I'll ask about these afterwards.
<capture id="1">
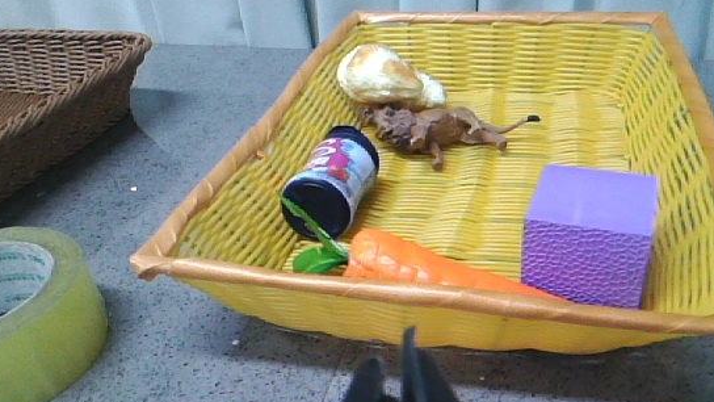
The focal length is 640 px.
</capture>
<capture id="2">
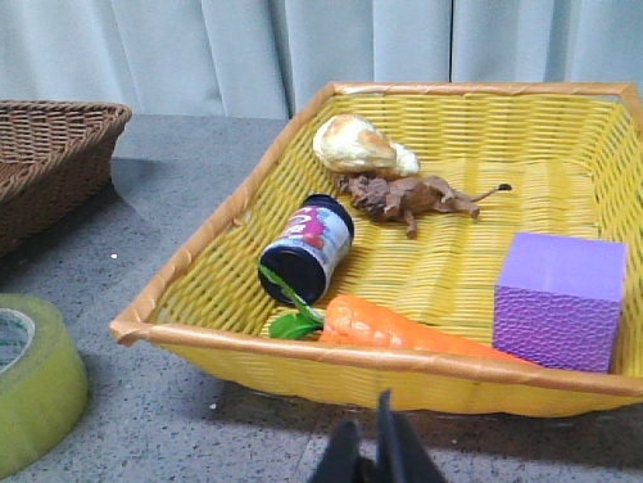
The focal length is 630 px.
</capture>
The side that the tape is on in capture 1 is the left.
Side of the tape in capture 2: left.
